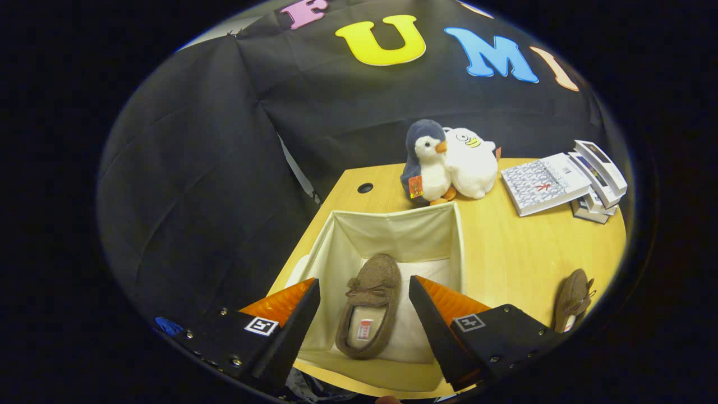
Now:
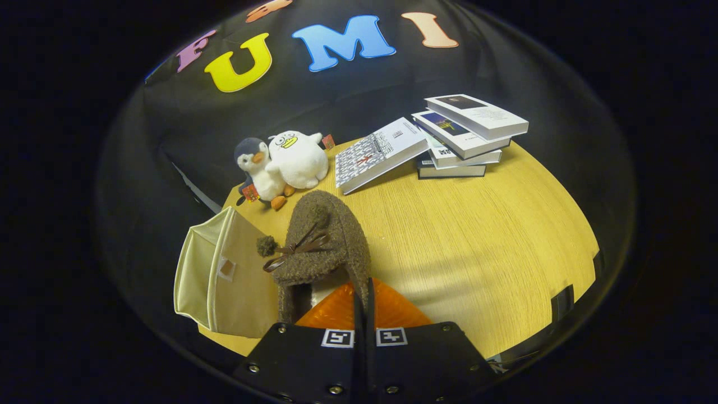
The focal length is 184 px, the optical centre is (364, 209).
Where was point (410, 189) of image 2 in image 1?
[569, 224]
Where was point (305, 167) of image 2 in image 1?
[487, 176]
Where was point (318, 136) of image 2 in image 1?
[492, 145]
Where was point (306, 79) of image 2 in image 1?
[462, 80]
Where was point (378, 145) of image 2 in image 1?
[552, 175]
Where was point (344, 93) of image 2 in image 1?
[497, 106]
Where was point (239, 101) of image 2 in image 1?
[380, 78]
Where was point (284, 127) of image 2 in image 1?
[430, 122]
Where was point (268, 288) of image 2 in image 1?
hidden
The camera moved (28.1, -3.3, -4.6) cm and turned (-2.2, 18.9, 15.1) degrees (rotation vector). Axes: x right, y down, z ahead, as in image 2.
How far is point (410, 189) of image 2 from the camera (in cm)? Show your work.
Same point in image 1: (569, 224)
Lens distortion: too large to triangulate
Depth by eye ≈ 39.6 cm
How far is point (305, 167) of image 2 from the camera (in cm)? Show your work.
Same point in image 1: (487, 176)
Lens distortion: too large to triangulate
Depth by eye ≈ 46.4 cm
